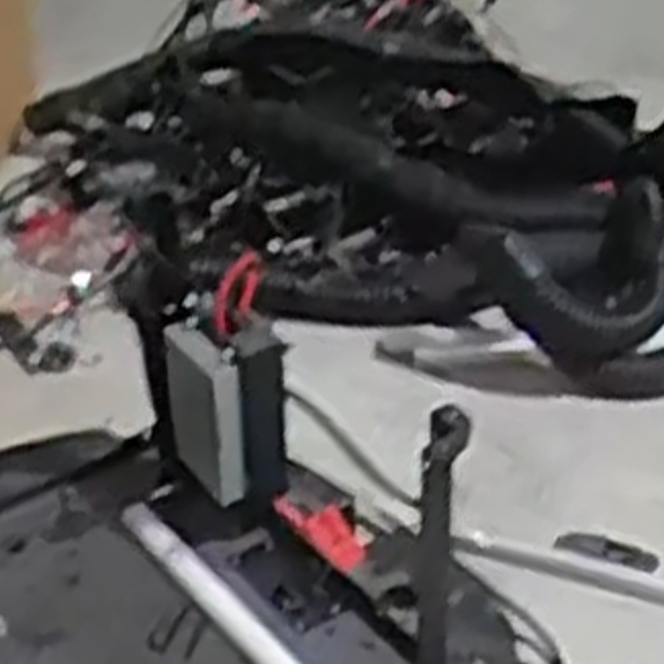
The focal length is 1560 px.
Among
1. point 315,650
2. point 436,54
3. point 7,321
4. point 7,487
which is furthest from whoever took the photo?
point 436,54

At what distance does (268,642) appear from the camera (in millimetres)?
1068

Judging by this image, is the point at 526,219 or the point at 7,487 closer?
the point at 7,487

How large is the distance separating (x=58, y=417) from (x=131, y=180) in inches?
13.71

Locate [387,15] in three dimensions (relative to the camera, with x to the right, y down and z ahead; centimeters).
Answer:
(6.2, -35.3, 176.0)

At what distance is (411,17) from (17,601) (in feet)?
2.950

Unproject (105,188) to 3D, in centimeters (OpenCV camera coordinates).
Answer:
(-24.1, -15.2, 168.6)

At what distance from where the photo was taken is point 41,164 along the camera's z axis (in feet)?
5.613

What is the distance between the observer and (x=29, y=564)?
1.144 metres

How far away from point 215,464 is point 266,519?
0.059 metres

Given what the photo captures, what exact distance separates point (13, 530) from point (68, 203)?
58.5 centimetres

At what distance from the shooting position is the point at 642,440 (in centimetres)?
140.5

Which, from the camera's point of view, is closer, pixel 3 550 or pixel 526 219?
pixel 3 550

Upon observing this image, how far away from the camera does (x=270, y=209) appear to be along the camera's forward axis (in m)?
1.656

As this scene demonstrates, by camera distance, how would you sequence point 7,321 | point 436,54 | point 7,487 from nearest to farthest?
point 7,487 < point 7,321 < point 436,54

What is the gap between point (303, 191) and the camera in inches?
65.45

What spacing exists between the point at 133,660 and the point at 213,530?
0.145 m

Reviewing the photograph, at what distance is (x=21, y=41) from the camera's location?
188.2cm

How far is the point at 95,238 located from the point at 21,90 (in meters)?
0.296

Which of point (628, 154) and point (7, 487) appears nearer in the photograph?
point (7, 487)

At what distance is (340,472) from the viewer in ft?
4.634

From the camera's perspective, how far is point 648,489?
4.403ft

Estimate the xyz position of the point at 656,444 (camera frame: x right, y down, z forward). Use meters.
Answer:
(0.295, 0.102, 1.399)
